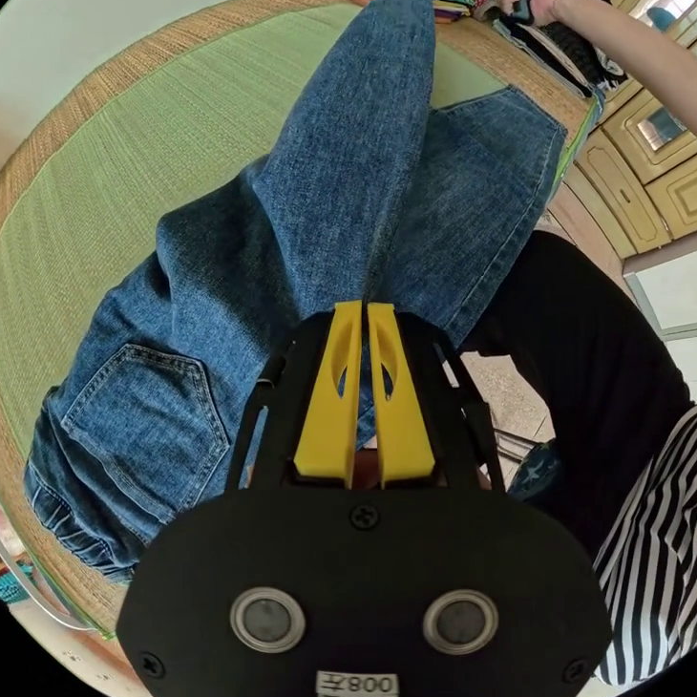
ok so the spot at pixel (265, 213) and the spot at pixel (425, 249), which one is further away from the camera in this shot
=> spot at pixel (425, 249)
ok so the spot at pixel (170, 472) and the spot at pixel (253, 148), which one is further away from the camera in this shot
=> spot at pixel (253, 148)
ok so the spot at pixel (587, 242) and the spot at pixel (561, 268), which one is further away from the camera in this shot
=> spot at pixel (587, 242)
Calculate the distance from the spot at pixel (561, 268) to the spot at pixel (425, 249). In cm, please. Just the number.
=> 19.1
